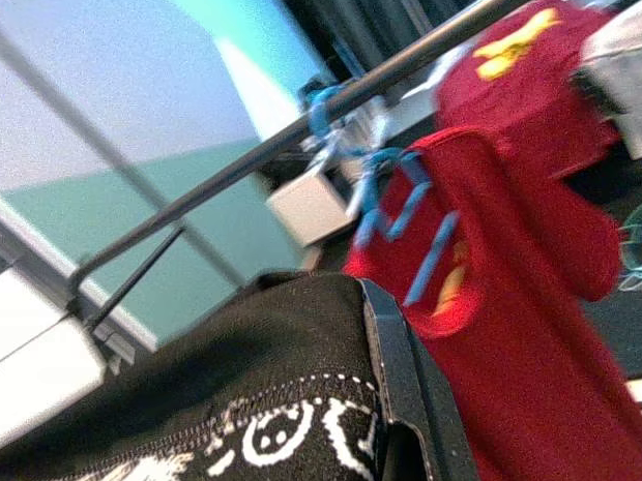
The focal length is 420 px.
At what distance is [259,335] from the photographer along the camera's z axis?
99 mm

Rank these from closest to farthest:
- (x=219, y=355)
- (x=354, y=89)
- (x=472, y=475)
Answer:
(x=472, y=475)
(x=219, y=355)
(x=354, y=89)

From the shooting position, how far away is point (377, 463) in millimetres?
67

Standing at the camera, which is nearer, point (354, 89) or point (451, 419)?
point (451, 419)

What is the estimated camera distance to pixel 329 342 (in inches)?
3.40

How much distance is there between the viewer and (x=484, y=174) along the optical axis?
1.192 ft

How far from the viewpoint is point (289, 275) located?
5.09 inches

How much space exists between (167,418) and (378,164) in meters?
0.273

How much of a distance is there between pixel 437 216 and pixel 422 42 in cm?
15.0

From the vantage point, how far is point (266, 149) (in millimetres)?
323

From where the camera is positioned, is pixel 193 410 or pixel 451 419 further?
pixel 193 410

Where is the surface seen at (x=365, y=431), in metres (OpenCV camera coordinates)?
(0.007, 0.032, 0.070)

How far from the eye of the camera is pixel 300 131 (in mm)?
314

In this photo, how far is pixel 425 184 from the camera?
36.0 centimetres

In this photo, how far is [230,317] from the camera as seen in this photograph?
0.348 feet

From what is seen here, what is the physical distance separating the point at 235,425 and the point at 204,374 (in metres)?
0.020

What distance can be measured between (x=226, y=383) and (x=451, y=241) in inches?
11.91

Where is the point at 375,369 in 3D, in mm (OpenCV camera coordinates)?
(10, 24, 78)

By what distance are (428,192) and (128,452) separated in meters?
0.307

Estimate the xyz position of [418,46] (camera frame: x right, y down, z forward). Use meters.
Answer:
(0.064, -0.129, 0.272)

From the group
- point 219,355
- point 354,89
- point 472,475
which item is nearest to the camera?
point 472,475

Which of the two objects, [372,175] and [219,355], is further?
[372,175]
